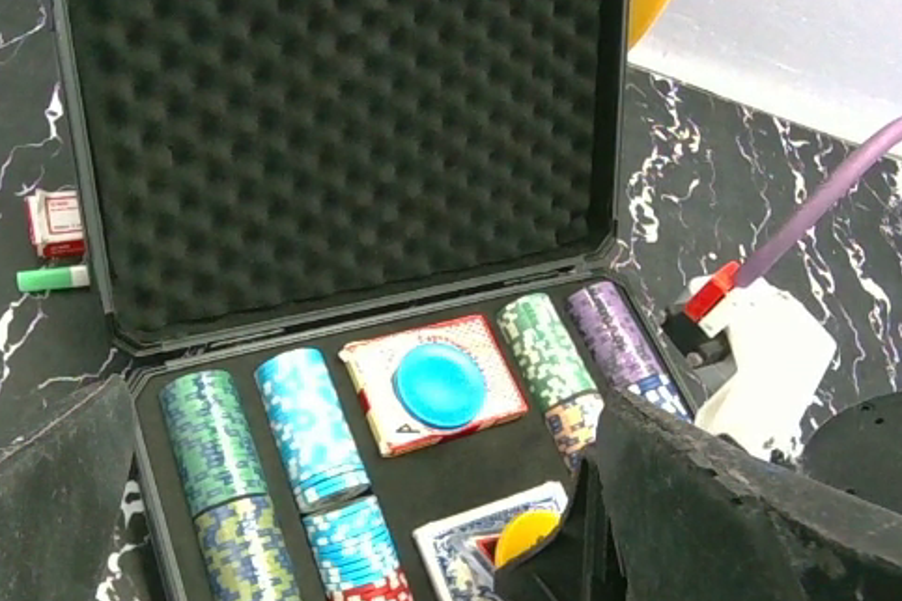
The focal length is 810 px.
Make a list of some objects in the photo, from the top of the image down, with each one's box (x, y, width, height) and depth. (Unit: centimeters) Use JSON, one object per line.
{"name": "red small box", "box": [26, 190, 60, 69], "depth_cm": 48.5}
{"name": "green marker", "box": [17, 265, 73, 28], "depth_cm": 48.1}
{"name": "poker chip", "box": [497, 293, 101, 116], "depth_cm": 47.1}
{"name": "red small box", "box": [340, 314, 189, 143], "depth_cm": 44.6}
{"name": "blue round button", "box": [394, 343, 92, 86], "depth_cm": 44.1}
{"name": "poker chip", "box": [256, 347, 112, 166], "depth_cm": 40.2}
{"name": "poker chip", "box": [161, 370, 106, 145], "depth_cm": 39.2}

